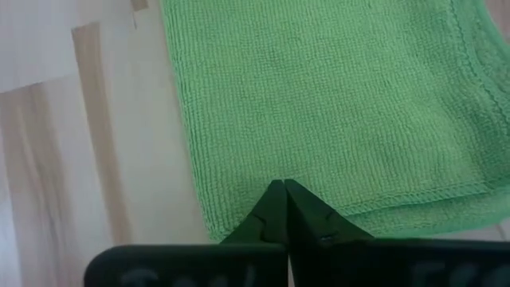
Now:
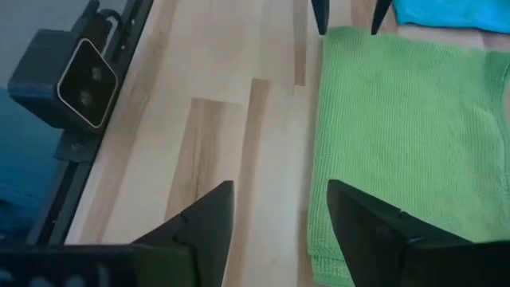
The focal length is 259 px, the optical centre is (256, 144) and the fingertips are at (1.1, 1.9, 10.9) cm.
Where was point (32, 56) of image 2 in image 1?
out of view
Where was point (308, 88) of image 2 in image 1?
[155, 7]
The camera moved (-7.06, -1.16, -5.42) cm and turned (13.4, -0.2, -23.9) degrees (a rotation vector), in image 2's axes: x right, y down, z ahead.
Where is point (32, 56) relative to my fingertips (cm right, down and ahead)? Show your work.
In image 1: out of view, so can't triangulate
Estimated depth ≈ 13.7 cm
Right of the camera ≈ -12.0 cm
Down from the camera ≈ -4.7 cm
Offset = (right, down, depth) - fingertips = (-12.0, -4.7, 13.7) - (1.1, 1.9, 10.9) = (-13.1, -6.6, 2.8) cm
Between the fingers? no
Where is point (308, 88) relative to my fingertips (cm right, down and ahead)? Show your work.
In image 1: (155, 7)
Lens distortion: small
Without the rotation = (155, 7) rotated by (-13.4, 0.2, 23.9) degrees = (212, 51)
Shift in x = 212 - 308 = -96 px
Pixels from centre = 212 - 256 = -44 px
Depth = (focal length · move right - pixels from centre · move ahead) / shift = (259 · (-7.06) - (-44) · (-5.42)) / (-96) = (-1828.54 - 238.48) / (-96) = -2067.02 / (-96) = 21.5 cm
Right of the camera = (x - centre x) · depth / focal length = (308 - 256) · 21.5 / 259 = 4.3 cm
Down from the camera = (y - centre y) · depth / focal length = (88 - 144) · 21.5 / 259 = -4.6 cm
Offset = (right, down, depth) - fingertips = (4.3, -4.6, 21.5) - (1.1, 1.9, 10.9) = (3.2, -6.5, 10.6) cm
Between the fingers? no
